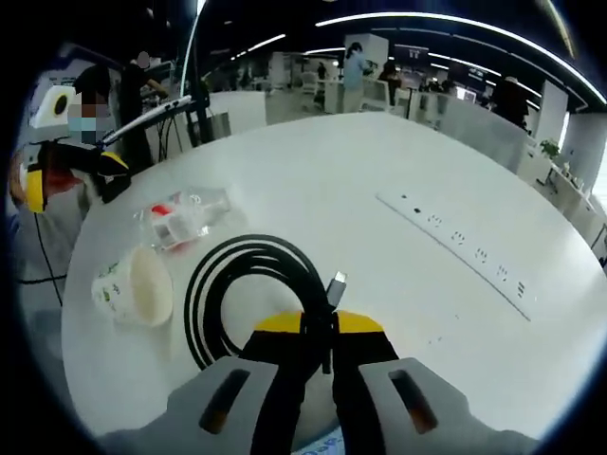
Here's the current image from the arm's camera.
Operator: I'd like the distance from the camera to the surface at (288, 236).
Robot: 9in
Operator: From this vantage point, how far off is the surface at (367, 252)?
Robot: 8in
Operator: What is the direct line distance between the surface at (248, 209) and the surface at (288, 236)?
Robot: 3in
